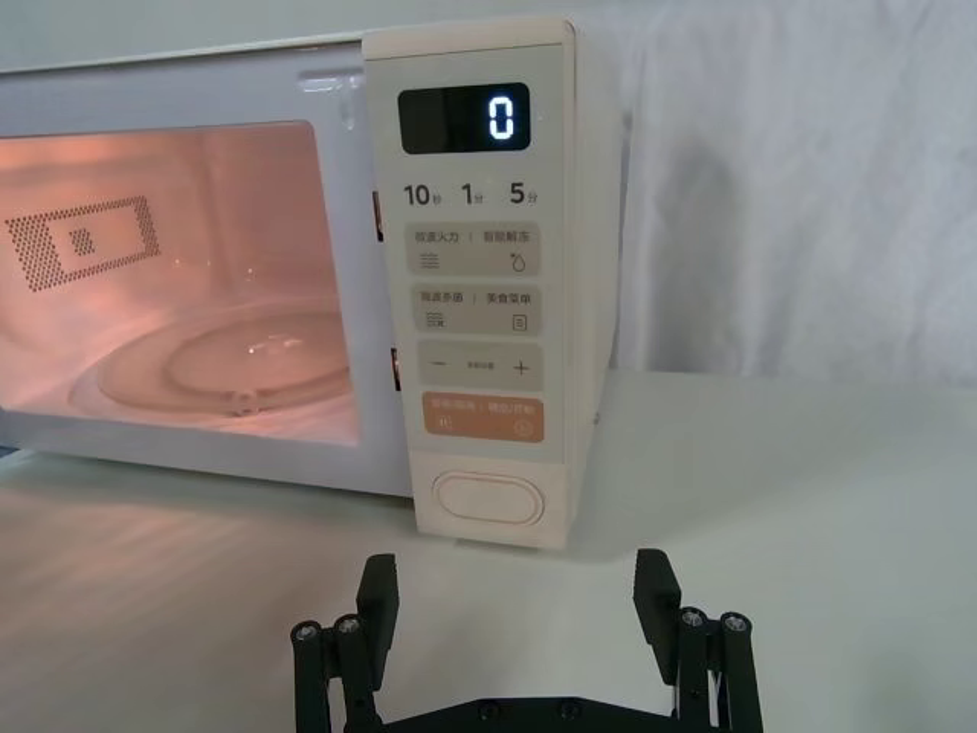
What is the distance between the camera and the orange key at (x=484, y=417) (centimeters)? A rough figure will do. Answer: 29
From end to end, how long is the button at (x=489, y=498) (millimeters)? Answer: 58
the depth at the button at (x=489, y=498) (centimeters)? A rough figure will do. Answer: 30
